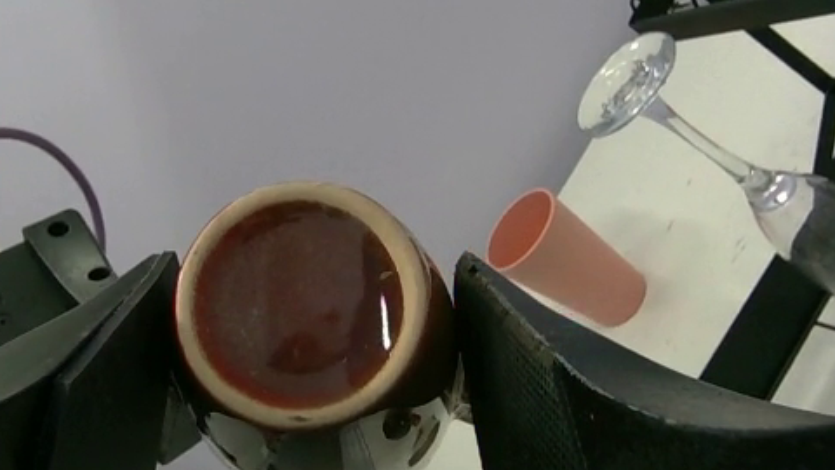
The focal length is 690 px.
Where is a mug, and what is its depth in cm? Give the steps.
Position in the image: (320, 376)
Edges: (201, 428), (429, 259)
Span in pixels = √((429 − 201)² + (428 − 259)²) = 284 px
Actual span ≈ 4.9 cm
Depth = focal length × actual span ÷ span in pixels = 690 × 4.9 ÷ 284 = 11.9 cm
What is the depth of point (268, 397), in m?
0.108
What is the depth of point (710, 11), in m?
0.325
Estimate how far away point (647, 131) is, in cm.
76.3
